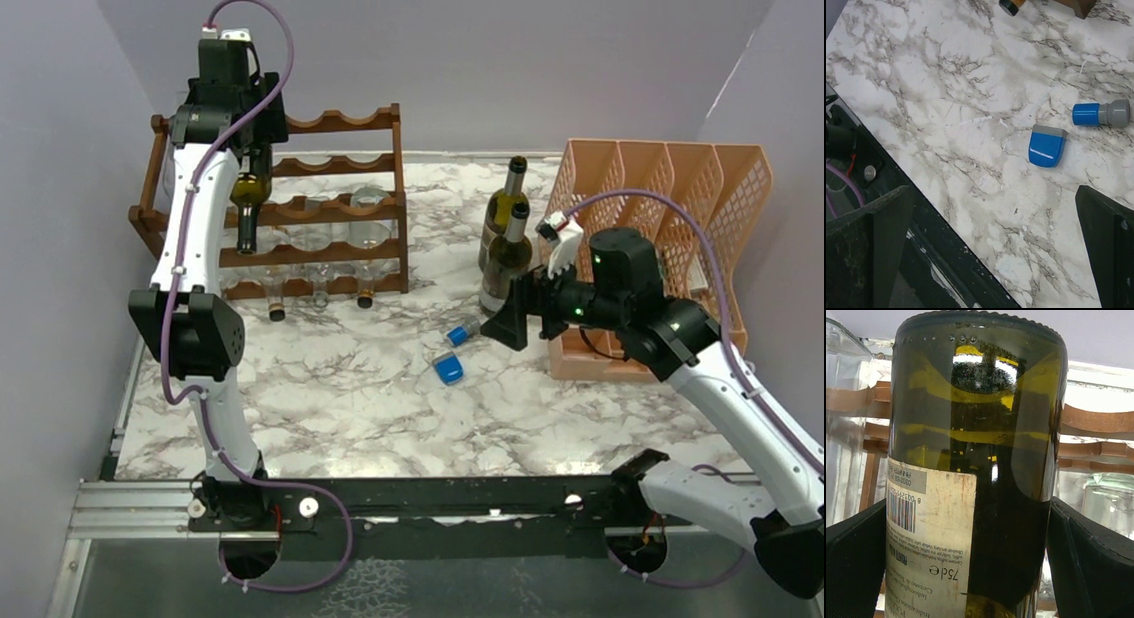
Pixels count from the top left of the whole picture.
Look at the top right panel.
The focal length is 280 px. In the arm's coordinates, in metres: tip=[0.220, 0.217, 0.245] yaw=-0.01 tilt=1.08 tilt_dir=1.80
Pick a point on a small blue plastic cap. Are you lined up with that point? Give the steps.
Small blue plastic cap: pixel (1047, 145)
Going straight down, the gripper lands at: (1076, 195)
Gap right in the image ≈ -0.029 m
Gap up in the image ≈ 0.064 m
Image right, in the arm's axes = (cos(yaw), sin(yaw)) = (cos(-0.01), sin(-0.01)) = (1.000, -0.010)
Image up, in the arm's axes = (-sin(yaw), cos(yaw)) = (0.010, 1.000)
Move = gap right × image right + gap up × image up = -0.029 × (1.000, -0.010) + 0.064 × (0.010, 1.000) = (-0.028, 0.064) m
Target = tip + move = (0.220, 0.217) + (-0.028, 0.064) = (0.192, 0.281) m
Length of the move = √((-0.028)² + 0.064²) = 0.070 m
Lined up (within 0.02 m)? 0.070 ≥ 0.02, so no
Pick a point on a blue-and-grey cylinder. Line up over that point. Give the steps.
Blue-and-grey cylinder: pixel (1100, 113)
Going straight down, the gripper lands at: (1076, 195)
Gap right in the image ≈ 0.038 m
Gap up in the image ≈ 0.094 m
Image right, in the arm's axes = (cos(yaw), sin(yaw)) = (cos(-0.01), sin(-0.01)) = (1.000, -0.010)
Image up, in the arm's axes = (-sin(yaw), cos(yaw)) = (0.010, 1.000)
Move = gap right × image right + gap up × image up = 0.038 × (1.000, -0.010) + 0.094 × (0.010, 1.000) = (0.039, 0.094) m
Target = tip + move = (0.220, 0.217) + (0.039, 0.094) = (0.259, 0.311) m
Length of the move = √(0.039² + 0.094²) = 0.102 m
Lined up to begin with (within 0.02 m)? 0.102 ≥ 0.02, so no
